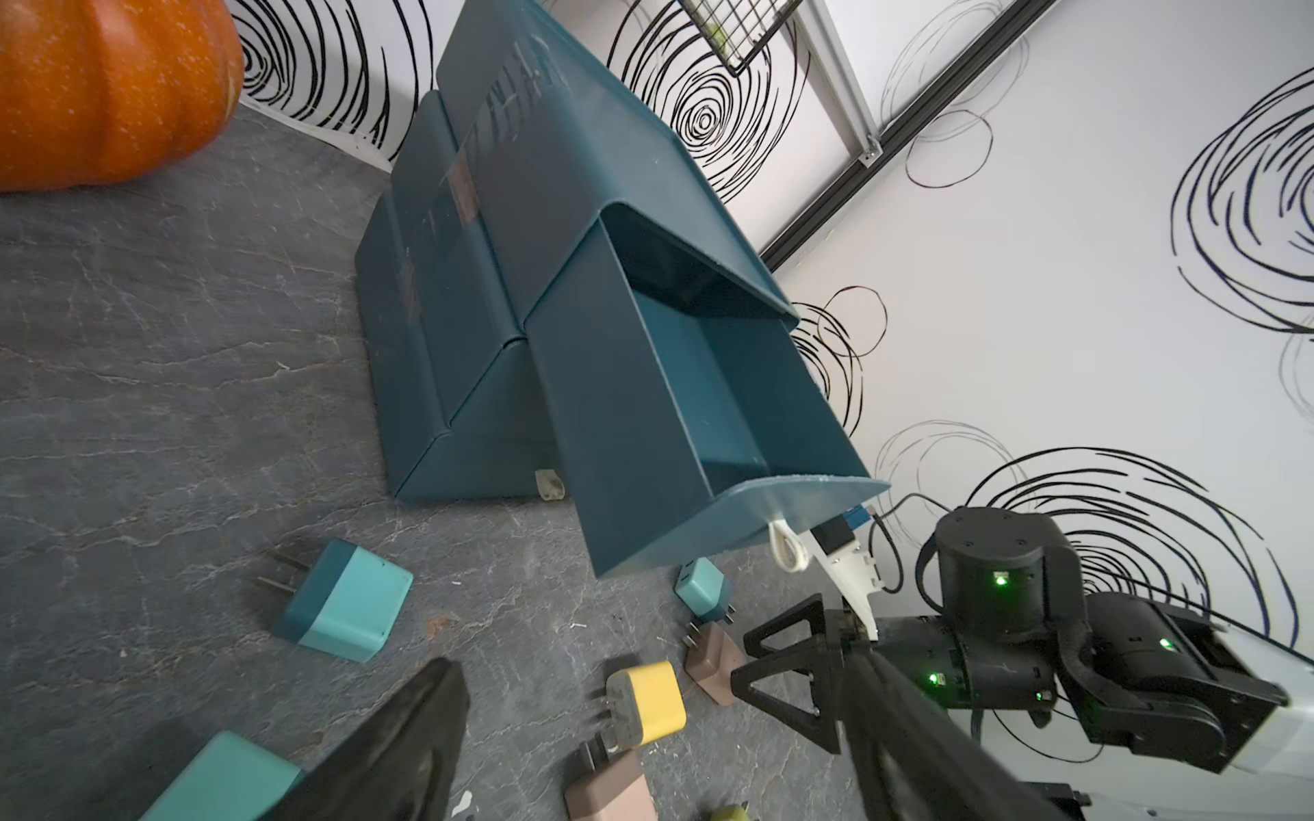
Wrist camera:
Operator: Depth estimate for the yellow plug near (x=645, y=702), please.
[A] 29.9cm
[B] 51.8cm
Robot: A
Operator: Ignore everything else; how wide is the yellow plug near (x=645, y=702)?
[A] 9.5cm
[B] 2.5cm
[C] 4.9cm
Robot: C
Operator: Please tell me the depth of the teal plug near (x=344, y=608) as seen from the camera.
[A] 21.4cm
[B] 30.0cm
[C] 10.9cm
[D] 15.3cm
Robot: A
